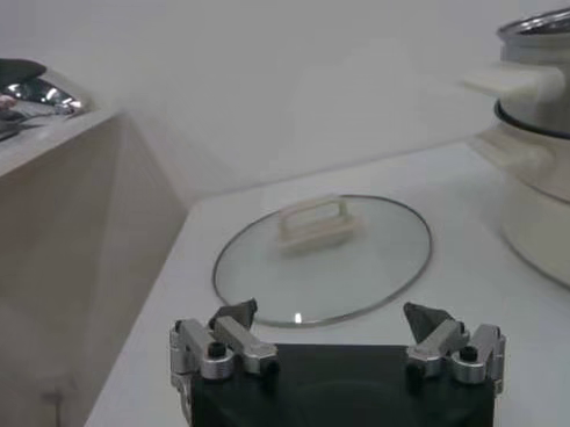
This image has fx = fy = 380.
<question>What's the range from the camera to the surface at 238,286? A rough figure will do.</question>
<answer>The camera is 18 inches from the surface at 238,286.</answer>
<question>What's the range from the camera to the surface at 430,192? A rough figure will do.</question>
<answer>The camera is 22 inches from the surface at 430,192.</answer>
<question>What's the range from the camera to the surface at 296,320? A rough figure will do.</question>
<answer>The camera is 15 inches from the surface at 296,320.</answer>
